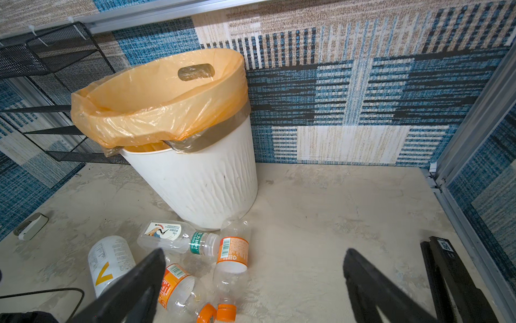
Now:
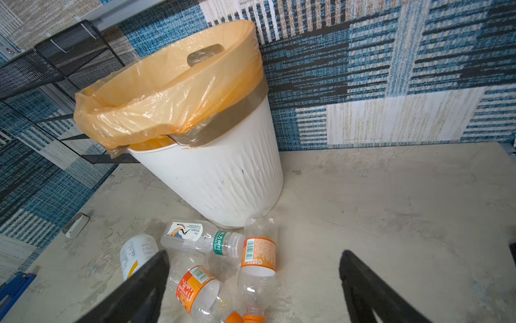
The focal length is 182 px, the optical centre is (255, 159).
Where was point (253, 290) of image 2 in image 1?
[227, 283]
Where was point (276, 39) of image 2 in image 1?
[259, 68]
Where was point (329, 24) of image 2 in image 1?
[302, 63]
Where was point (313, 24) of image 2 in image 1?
[290, 61]
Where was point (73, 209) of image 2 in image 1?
[26, 209]
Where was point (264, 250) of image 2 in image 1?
[238, 248]
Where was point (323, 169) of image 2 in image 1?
[292, 180]
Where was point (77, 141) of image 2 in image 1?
[41, 135]
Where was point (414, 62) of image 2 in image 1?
[363, 101]
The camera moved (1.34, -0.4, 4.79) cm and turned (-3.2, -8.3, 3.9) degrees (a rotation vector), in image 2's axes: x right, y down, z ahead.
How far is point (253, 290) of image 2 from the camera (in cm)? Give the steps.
Match in image 1: (227, 283)
Lens distortion: small, but non-square pixels can throw off triangulation
Depth by eye ≈ 27.3 cm
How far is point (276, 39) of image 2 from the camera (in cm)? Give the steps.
Match in image 1: (259, 68)
Lens distortion: small, but non-square pixels can throw off triangulation
Depth by eye ≈ 34.4 cm
